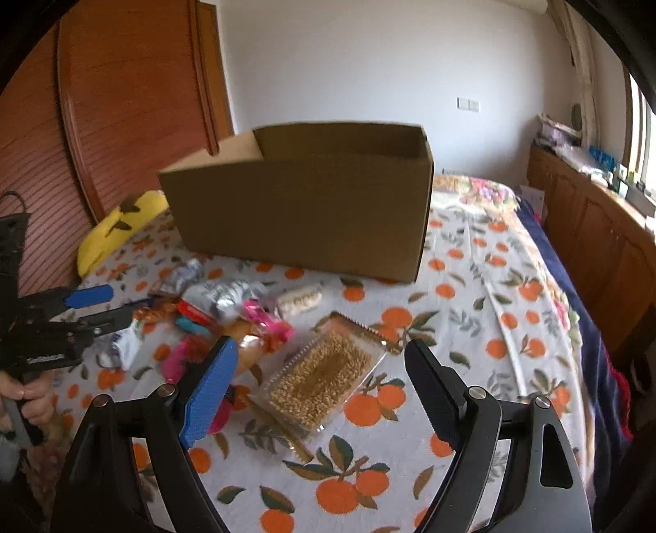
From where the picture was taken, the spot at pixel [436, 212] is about thirty-five centimetres away.
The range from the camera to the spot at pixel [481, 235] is thirty centimetres.
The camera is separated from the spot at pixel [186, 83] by seventy-seven centimetres.
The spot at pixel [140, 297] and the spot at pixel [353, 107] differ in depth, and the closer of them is the spot at pixel [140, 297].
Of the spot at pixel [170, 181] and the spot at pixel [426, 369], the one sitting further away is the spot at pixel [170, 181].
